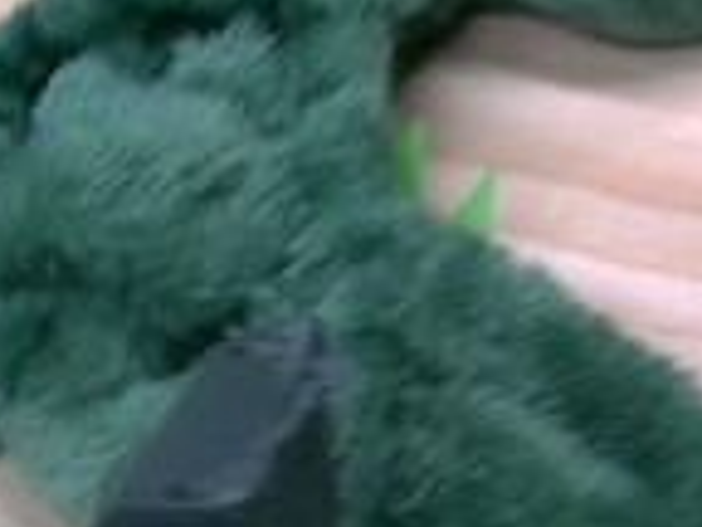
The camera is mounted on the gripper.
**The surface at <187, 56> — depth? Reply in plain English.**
The depth of the surface at <187, 56> is 17.0 cm.

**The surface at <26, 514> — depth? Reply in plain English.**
The depth of the surface at <26, 514> is 15.3 cm.

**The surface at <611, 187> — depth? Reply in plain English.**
The depth of the surface at <611, 187> is 15.8 cm.

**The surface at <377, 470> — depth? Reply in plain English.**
The depth of the surface at <377, 470> is 11.1 cm.

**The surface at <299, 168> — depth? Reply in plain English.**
The depth of the surface at <299, 168> is 14.0 cm.

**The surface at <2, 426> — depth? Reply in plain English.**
The depth of the surface at <2, 426> is 14.0 cm.

